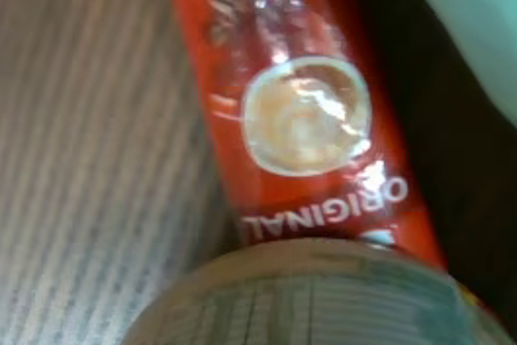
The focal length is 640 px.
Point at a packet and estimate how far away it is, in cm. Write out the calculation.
Location: (298, 114)
Endpoints: (203, 94), (365, 42)
Size in the image = √((365 - 203)² + (94 - 42)²) = 170 px
Real size ≈ 2.4 cm
Depth = focal length · real size / size in the image = 640 · 2.4 / 170 = 9.0 cm
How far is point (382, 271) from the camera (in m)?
0.083
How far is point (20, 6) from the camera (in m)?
0.100
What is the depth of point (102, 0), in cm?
9.8
